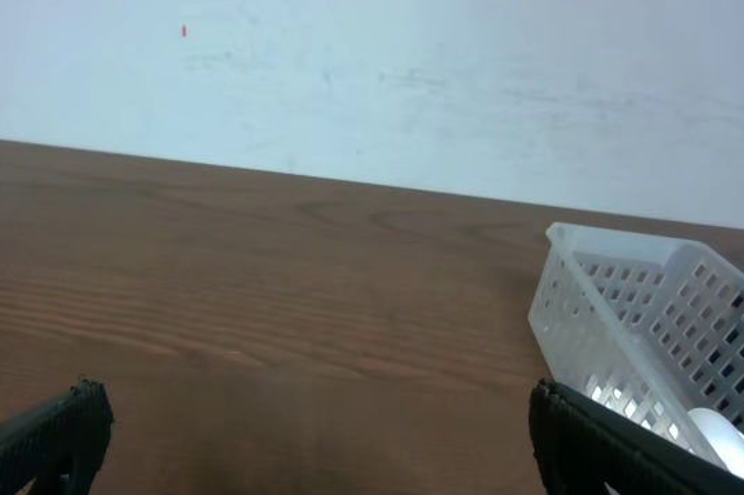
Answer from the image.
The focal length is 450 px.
Is the gap between the fingertips and the white basket at (643, 309) smaller than 980 mm?
=> Yes
